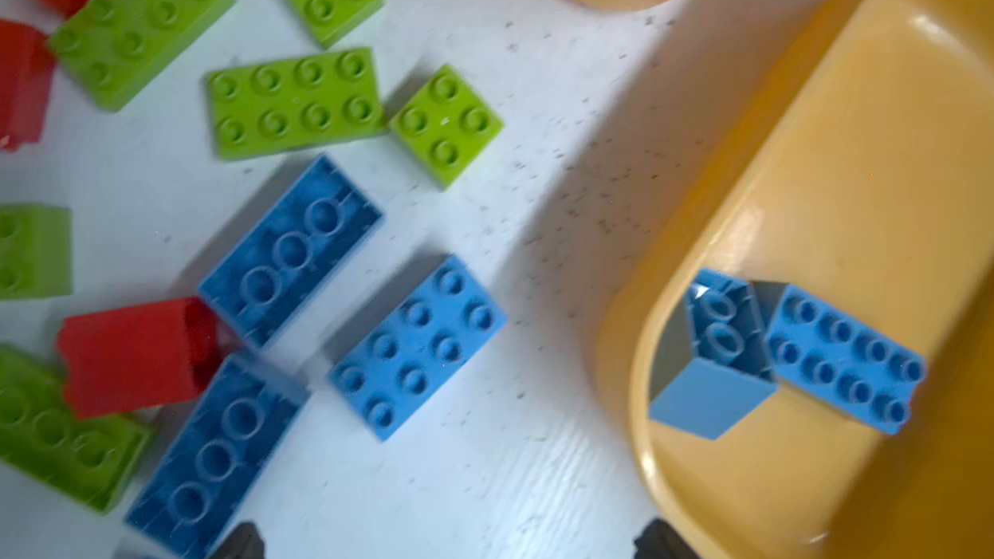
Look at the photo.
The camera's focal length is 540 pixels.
Operator: Turning the picture a quarter turn counterclockwise, is the blue brick located at (397, 368) then below or above the green brick located at (158, 5)?
Robot: above
Operator: For a viewer looking at a mirror reflection of this photo, which item sits on the right-hand side, the blue brick located at (397, 368) or the green brick located at (158, 5)?
Robot: the green brick
